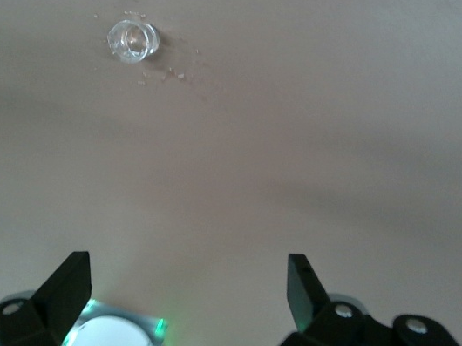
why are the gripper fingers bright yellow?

they're not yellow, they're black

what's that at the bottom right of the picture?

a black gripper finger

What distance separates the object at (132, 41) from the camera?

454 millimetres

Let's figure out how wide the object at (132, 41) is.

72 millimetres

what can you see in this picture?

a small clear glass-like object with droplets or bits around it, a pale surface, two black gripper fingers and a white rounded thing with a green glow.

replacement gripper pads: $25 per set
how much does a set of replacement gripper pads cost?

$25

